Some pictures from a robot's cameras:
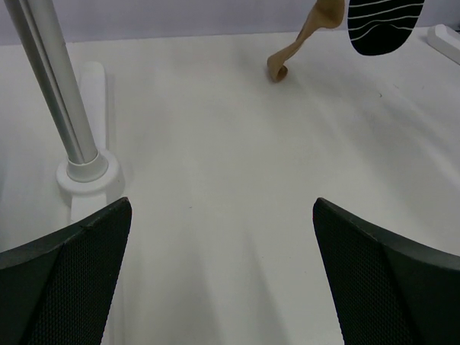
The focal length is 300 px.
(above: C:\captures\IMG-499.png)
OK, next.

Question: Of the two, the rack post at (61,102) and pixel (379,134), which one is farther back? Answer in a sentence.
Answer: Ranking the rack post at (61,102) and pixel (379,134) by depth, the farther comes out as pixel (379,134).

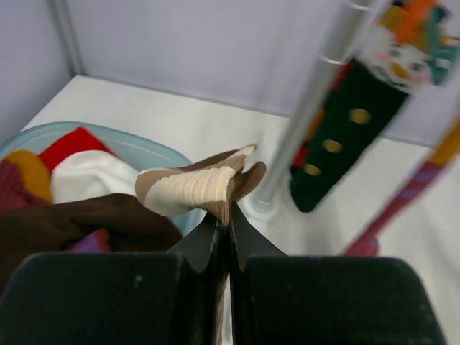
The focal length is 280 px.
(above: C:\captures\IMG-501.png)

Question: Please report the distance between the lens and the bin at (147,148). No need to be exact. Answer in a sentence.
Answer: In this image, the depth of the bin at (147,148) is roughly 38 centimetres.

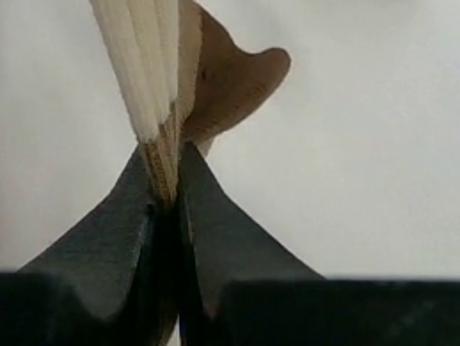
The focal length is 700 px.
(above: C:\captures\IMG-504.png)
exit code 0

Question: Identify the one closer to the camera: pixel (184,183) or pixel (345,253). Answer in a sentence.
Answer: In this photo, of pixel (184,183) and pixel (345,253), the one closer to the camera is pixel (184,183).

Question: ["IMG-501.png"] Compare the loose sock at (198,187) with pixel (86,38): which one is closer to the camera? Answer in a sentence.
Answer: Looking at the loose sock at (198,187) and pixel (86,38), what sits nearer the lens is the loose sock at (198,187).

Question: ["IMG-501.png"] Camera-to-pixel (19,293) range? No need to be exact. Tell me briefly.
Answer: The camera's distance to pixel (19,293) comes out to 3 centimetres.

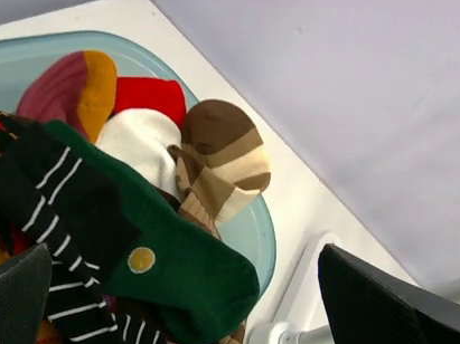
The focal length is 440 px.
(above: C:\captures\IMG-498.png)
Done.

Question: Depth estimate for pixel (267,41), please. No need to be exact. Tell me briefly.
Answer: The depth at pixel (267,41) is 61 centimetres.

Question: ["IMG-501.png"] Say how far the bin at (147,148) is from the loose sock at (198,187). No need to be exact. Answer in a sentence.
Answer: Going straight from the bin at (147,148) to the loose sock at (198,187) covers 28 centimetres.

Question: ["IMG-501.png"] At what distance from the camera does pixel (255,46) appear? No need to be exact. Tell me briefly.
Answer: The picture puts pixel (255,46) at a depth of 53 centimetres.

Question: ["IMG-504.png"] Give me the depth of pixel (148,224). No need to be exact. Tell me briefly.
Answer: The picture puts pixel (148,224) at a depth of 10 centimetres.

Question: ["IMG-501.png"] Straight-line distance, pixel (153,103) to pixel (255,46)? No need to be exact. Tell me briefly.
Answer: The straight-line distance between pixel (153,103) and pixel (255,46) is 23 centimetres.

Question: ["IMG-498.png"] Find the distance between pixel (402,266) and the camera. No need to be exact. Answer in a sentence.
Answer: Relative to the camera, pixel (402,266) sits at a depth of 65 centimetres.

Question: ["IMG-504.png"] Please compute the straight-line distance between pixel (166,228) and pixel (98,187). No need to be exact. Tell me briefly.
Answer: distance from pixel (166,228) to pixel (98,187) is roughly 17 centimetres

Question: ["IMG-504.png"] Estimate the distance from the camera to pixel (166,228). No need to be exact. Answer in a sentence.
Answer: Relative to the camera, pixel (166,228) sits at a depth of 10 centimetres.

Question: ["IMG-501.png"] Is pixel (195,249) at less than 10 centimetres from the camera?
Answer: Yes

